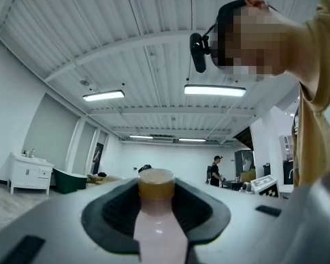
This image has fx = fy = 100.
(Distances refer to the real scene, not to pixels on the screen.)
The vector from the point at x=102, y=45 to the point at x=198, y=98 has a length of 2.17 metres.
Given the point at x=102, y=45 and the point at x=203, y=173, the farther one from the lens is the point at x=203, y=173.
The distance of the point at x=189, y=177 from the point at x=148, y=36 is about 4.82 metres.
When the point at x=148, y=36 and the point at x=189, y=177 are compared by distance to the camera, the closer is the point at x=148, y=36.
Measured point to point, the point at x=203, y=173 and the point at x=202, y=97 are 3.49 metres apart.
